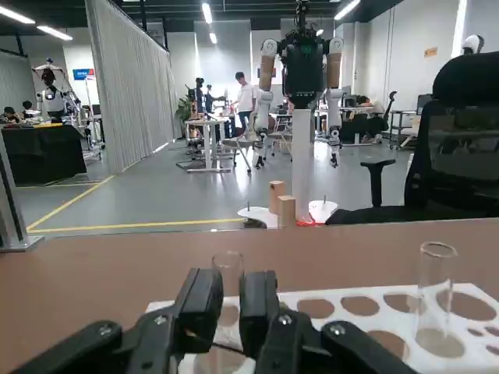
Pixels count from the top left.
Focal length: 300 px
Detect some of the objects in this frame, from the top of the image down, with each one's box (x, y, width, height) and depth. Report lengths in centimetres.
1. gray curtain partition: [86, 0, 91, 173], 547.5 cm
2. humanoid robot: [254, 0, 89, 221], 183.2 cm
3. black office chair: [326, 52, 173, 173], 137.6 cm
4. humanoid robot: [33, 58, 48, 67], 484.7 cm
5. blue sign: [73, 69, 22, 11], 650.5 cm
6. computer monitor: [416, 94, 17, 21], 220.3 cm
7. white standing desk: [316, 107, 57, 39], 630.3 cm
8. white standing desk: [185, 118, 47, 54], 475.2 cm
9. black cloth covered table: [2, 125, 85, 59], 384.3 cm
10. wooden block: [269, 181, 17, 33], 222.1 cm
11. wooden block: [278, 196, 18, 32], 192.0 cm

